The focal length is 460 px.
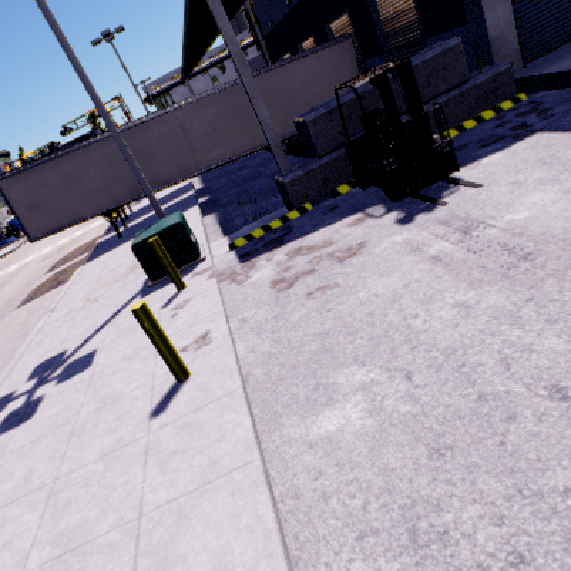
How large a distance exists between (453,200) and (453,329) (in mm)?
3702

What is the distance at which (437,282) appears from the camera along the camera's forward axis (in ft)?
18.9

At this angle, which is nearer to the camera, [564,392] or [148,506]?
[564,392]

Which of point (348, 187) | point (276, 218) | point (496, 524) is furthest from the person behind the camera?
point (276, 218)

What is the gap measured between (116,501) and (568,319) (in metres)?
4.61

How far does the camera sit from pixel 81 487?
4.72 metres

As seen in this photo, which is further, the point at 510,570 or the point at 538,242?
the point at 538,242

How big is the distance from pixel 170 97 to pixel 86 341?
7476 centimetres

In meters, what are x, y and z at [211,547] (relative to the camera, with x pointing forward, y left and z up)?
(3.37, 0.58, -2.04)

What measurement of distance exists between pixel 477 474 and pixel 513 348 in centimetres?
143

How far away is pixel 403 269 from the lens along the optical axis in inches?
253

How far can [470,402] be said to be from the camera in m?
3.87

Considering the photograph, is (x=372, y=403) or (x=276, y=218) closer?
(x=372, y=403)

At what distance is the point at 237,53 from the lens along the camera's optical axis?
35.7 ft

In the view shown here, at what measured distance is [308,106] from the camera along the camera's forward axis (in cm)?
1948

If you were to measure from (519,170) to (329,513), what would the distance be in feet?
21.7

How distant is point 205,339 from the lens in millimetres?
6759

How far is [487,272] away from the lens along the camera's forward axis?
5.51 metres

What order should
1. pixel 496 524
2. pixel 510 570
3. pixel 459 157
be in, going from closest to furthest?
1. pixel 510 570
2. pixel 496 524
3. pixel 459 157

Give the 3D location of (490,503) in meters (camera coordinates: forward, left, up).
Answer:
(3.03, -1.35, -1.45)

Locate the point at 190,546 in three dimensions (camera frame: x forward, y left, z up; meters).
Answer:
(3.46, 0.77, -2.10)

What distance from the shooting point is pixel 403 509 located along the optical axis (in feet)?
10.6

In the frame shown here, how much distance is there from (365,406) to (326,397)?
47 centimetres
